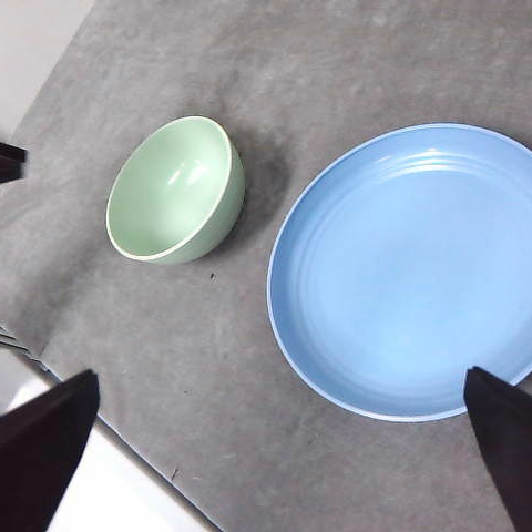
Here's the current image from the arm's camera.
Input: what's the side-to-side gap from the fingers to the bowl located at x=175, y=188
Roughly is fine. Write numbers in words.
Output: left by ten centimetres
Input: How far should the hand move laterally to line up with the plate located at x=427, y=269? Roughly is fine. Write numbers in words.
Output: right by ten centimetres
